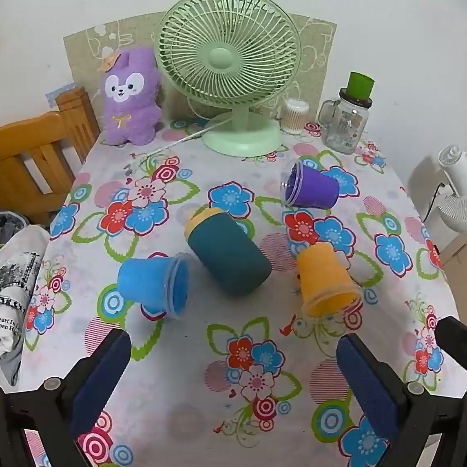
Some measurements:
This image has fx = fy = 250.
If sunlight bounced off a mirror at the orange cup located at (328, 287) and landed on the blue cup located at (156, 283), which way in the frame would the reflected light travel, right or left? left
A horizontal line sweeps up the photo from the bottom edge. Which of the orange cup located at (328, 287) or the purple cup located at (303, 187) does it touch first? the orange cup
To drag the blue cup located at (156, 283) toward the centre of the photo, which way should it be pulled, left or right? right
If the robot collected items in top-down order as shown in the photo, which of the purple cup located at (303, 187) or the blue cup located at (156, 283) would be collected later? the blue cup
